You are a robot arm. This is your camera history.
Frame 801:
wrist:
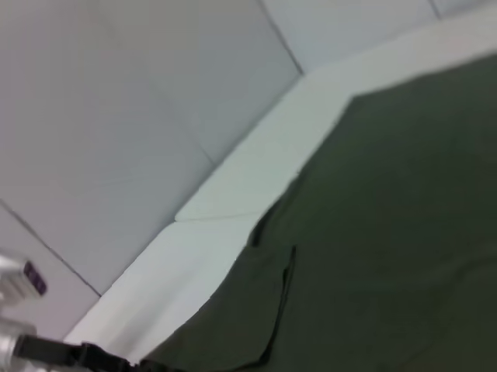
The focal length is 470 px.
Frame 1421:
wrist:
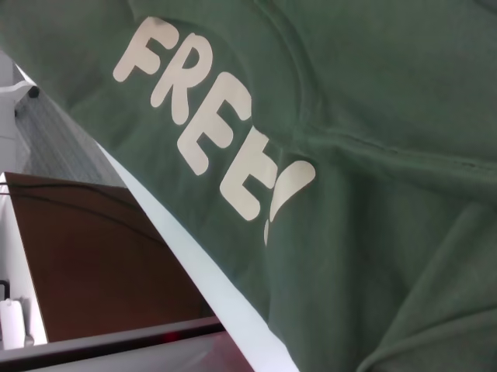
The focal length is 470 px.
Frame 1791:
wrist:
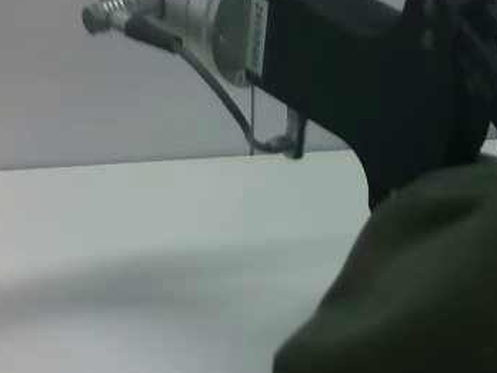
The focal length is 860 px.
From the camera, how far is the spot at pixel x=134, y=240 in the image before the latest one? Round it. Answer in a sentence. The distance from the camera to the spot at pixel x=134, y=240 in the image before the latest one is 1.01 m.
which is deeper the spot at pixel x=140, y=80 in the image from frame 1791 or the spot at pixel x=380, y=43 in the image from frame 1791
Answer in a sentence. Ranking the spot at pixel x=140, y=80 in the image from frame 1791 and the spot at pixel x=380, y=43 in the image from frame 1791 by depth, the farther comes out as the spot at pixel x=140, y=80 in the image from frame 1791.
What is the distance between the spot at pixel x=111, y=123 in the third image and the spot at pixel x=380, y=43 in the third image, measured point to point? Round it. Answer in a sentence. Between the spot at pixel x=111, y=123 in the third image and the spot at pixel x=380, y=43 in the third image, the distance is 0.52 m.
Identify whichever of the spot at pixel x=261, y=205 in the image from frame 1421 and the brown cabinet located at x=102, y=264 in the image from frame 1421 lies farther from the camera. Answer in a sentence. Of the spot at pixel x=261, y=205 in the image from frame 1421 and the brown cabinet located at x=102, y=264 in the image from frame 1421, the camera is farther from the brown cabinet located at x=102, y=264 in the image from frame 1421.
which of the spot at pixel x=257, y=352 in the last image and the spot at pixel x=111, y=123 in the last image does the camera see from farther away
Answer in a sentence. Looking at the spot at pixel x=257, y=352 in the last image and the spot at pixel x=111, y=123 in the last image, the one further back is the spot at pixel x=111, y=123 in the last image.
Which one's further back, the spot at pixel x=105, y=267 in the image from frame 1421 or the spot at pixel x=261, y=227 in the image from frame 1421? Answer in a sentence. Out of the spot at pixel x=105, y=267 in the image from frame 1421 and the spot at pixel x=261, y=227 in the image from frame 1421, the one further from the camera is the spot at pixel x=105, y=267 in the image from frame 1421.
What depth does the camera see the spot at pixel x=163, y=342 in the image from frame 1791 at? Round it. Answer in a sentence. The camera is separated from the spot at pixel x=163, y=342 in the image from frame 1791 by 0.51 m.
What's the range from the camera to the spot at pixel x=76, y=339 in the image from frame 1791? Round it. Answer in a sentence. Looking through the camera, the spot at pixel x=76, y=339 in the image from frame 1791 is about 0.51 m away.
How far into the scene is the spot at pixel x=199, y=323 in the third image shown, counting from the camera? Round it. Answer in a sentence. Looking through the camera, the spot at pixel x=199, y=323 in the third image shown is about 0.53 m away.
